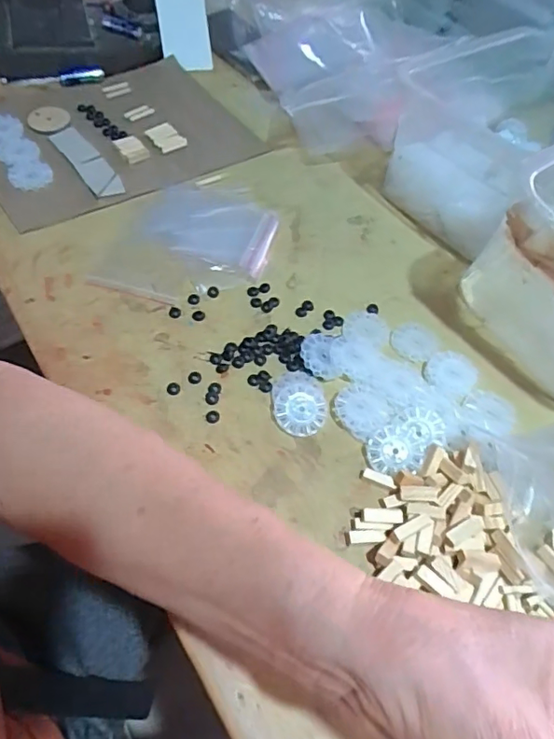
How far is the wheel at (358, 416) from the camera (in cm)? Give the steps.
Endpoints: (342, 389), (382, 429)
Actual span ≈ 4.3 cm
Span in pixels = √((382 − 342)² + (429 − 389)²) = 57 px
Focal length ≈ 540 px
Depth = focal length × actual span / span in pixels = 540 × 4.3 / 57 = 40.7 cm
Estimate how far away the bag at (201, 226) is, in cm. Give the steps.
Endpoints: (149, 207), (267, 257)
Actual span ≈ 12.2 cm
Span in pixels = √((267 − 149)² + (257 − 207)²) = 128 px
Depth = focal length × actual span / span in pixels = 540 × 12.2 / 128 = 51.5 cm
